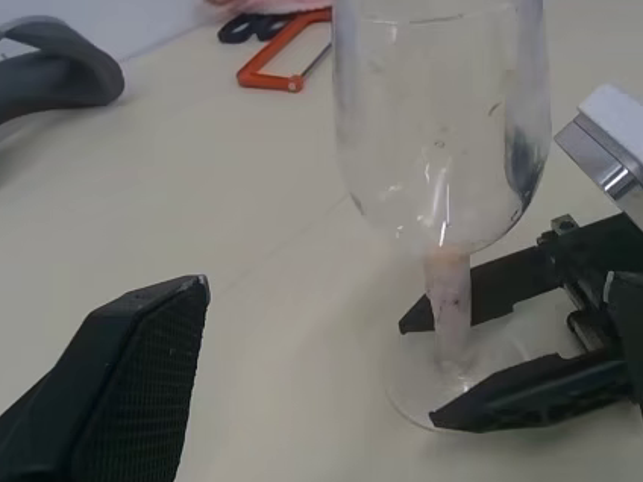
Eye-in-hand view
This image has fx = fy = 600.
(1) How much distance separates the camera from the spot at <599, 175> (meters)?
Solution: Approx. 0.168 meters.
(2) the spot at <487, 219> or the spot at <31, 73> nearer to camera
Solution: The spot at <487, 219>.
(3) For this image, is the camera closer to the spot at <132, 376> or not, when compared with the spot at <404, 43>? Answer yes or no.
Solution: Yes.
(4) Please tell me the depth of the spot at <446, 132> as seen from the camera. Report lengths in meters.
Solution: Approx. 0.163 meters.
